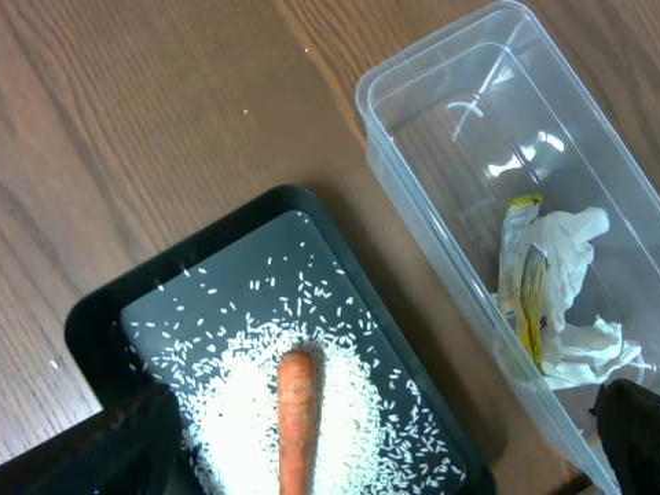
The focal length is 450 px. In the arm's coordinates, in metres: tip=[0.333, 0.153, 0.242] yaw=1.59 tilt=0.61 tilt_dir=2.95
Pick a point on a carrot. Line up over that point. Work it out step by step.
Carrot: pixel (297, 380)
Spot straight below the gripper: (334, 338)
Offset right in the image ≈ -0.027 m
Offset up in the image ≈ -0.027 m
Image right, in the arm's axes = (cos(yaw), sin(yaw)) = (cos(1.59), sin(1.59)) = (-0.019, 1.000)
Image up, in the arm's axes = (-sin(yaw), cos(yaw)) = (-1.000, -0.019)
Move = offset right × image right + offset up × image up = -0.027 × (-0.019, 1.000) + (-0.027) × (-1.000, -0.019) = (0.028, -0.026) m
New position = tip + move = (0.333, 0.153) + (0.028, -0.026) = (0.361, 0.127) m
Distance to move = √(0.028² + (-0.026)²) = 0.038 m
Lined up to begin with (within 0.02 m)? 0.038 ≥ 0.02, so no
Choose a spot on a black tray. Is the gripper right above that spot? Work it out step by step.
Black tray: pixel (109, 348)
Spot straight below the gripper: (334, 338)
Offset right in the image ≈ -0.162 m
Offset up in the image ≈ -0.008 m
Image right, in the arm's axes = (cos(yaw), sin(yaw)) = (cos(1.59), sin(1.59)) = (-0.019, 1.000)
Image up, in the arm's axes = (-sin(yaw), cos(yaw)) = (-1.000, -0.019)
Move = offset right × image right + offset up × image up = -0.162 × (-0.019, 1.000) + (-0.008) × (-1.000, -0.019) = (0.011, -0.162) m
New position = tip + move = (0.333, 0.153) + (0.011, -0.162) = (0.344, -0.009) m
Distance to move = √(0.011² + (-0.162)²) = 0.162 m
Lined up (within 0.02 m)? 0.162 ≥ 0.02, so no
